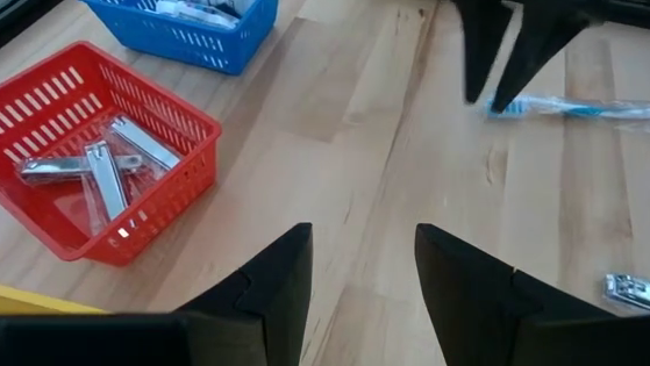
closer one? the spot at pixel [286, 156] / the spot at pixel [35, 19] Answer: spot at pixel [286, 156]
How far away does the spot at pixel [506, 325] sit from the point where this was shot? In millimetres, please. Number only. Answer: 60
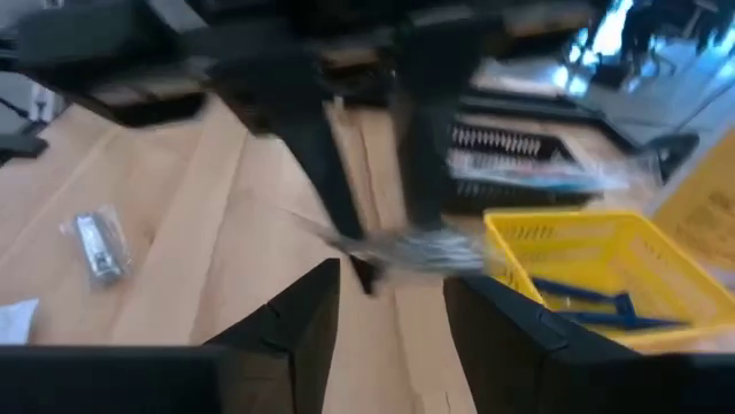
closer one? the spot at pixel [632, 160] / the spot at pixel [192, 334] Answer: spot at pixel [192, 334]
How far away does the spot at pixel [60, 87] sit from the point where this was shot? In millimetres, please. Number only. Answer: 105
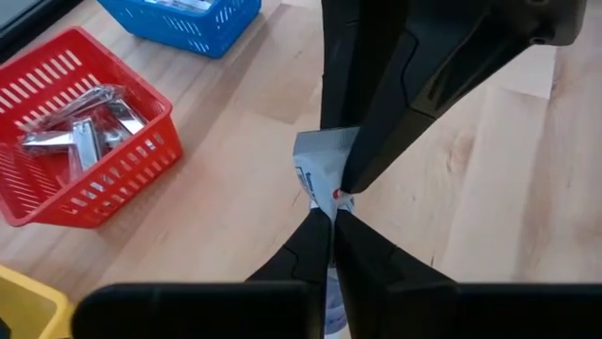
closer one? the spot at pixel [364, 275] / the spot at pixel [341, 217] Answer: spot at pixel [364, 275]
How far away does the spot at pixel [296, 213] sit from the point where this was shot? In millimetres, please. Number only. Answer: 220
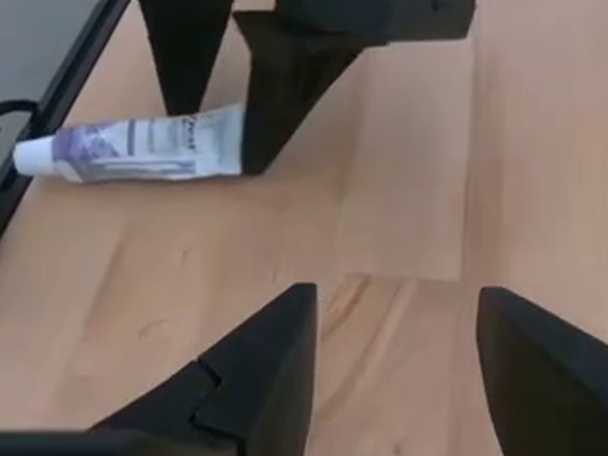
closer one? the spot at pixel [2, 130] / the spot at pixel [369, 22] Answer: spot at pixel [369, 22]
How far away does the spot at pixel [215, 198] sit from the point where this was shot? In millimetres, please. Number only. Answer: 266
